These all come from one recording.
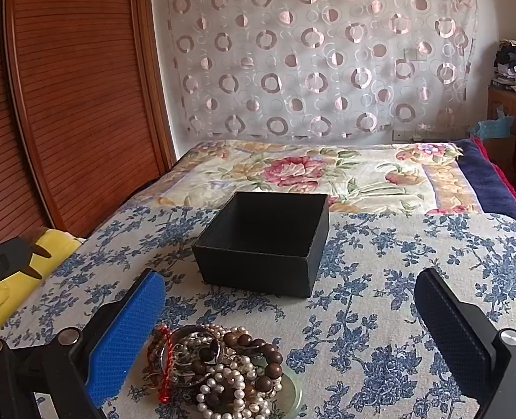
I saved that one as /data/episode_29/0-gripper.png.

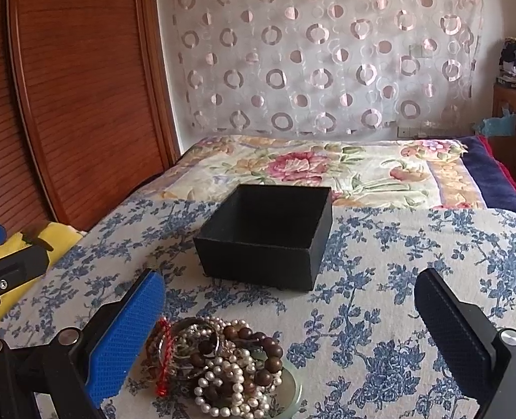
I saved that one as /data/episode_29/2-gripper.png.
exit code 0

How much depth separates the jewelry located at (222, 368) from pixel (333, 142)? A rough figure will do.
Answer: roughly 119cm
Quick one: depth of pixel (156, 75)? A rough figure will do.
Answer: roughly 135cm
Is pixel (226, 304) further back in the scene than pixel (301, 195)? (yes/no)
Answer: no
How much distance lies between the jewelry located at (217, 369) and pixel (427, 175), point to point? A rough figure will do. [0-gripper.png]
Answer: roughly 112cm
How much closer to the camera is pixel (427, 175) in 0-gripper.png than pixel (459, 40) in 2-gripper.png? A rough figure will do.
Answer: 42cm
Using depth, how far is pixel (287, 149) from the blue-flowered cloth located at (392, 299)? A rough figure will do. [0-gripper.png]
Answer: roughly 128cm
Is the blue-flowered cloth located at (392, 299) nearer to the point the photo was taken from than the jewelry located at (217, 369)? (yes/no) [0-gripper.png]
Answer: no
